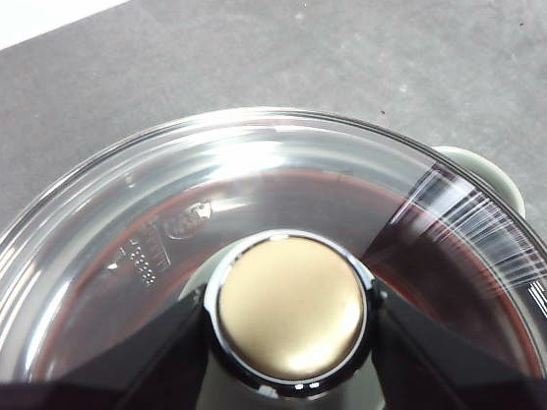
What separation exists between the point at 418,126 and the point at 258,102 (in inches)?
6.05

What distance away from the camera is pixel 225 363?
0.11 metres

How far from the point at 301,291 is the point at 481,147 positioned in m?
0.35

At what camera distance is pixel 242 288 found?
4.32 inches

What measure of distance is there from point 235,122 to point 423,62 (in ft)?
1.09

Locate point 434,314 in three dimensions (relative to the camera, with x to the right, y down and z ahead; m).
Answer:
(0.071, 0.048, 0.195)

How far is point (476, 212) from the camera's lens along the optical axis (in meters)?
0.19

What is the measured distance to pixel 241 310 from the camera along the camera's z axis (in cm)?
10.7

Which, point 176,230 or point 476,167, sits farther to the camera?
point 476,167

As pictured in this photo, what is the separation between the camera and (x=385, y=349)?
106mm

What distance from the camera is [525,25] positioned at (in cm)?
49.6

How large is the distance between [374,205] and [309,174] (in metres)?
0.03

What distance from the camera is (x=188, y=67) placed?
0.45 metres

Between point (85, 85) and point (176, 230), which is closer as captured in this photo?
point (176, 230)

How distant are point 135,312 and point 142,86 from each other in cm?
30.2

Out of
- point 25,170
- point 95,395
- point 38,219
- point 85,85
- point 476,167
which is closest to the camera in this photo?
point 95,395

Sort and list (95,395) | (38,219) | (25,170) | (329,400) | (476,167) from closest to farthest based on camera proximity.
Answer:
(95,395), (329,400), (38,219), (476,167), (25,170)

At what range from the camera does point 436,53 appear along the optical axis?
470 millimetres

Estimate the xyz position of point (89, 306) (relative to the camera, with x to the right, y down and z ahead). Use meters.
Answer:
(-0.074, 0.041, 0.184)

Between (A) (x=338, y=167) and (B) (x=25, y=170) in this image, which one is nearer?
(A) (x=338, y=167)

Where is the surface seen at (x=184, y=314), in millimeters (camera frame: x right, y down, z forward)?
(-21, 26, 107)

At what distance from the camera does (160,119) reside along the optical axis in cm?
41.6

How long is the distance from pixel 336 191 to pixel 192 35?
0.35 metres
